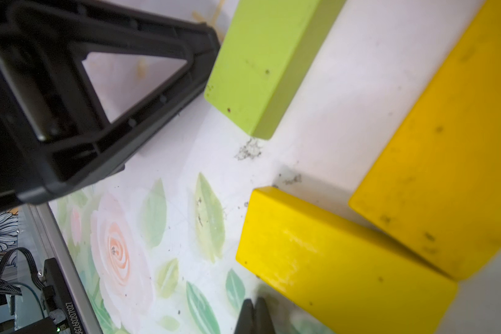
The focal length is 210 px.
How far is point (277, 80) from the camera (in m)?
0.067
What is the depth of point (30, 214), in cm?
30.9
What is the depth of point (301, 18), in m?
0.061
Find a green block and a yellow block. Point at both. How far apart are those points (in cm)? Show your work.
Green block: at (280, 26), depth ≈ 6.5 cm
Yellow block: at (337, 267), depth ≈ 6.2 cm
Difference across the image ≈ 7.1 cm
Depth difference = 6.5 − 6.2 = 0.3 cm
Distance = √(difference across the image² + depth difference²) = √(7.1² + 0.3²) = 7.1 cm
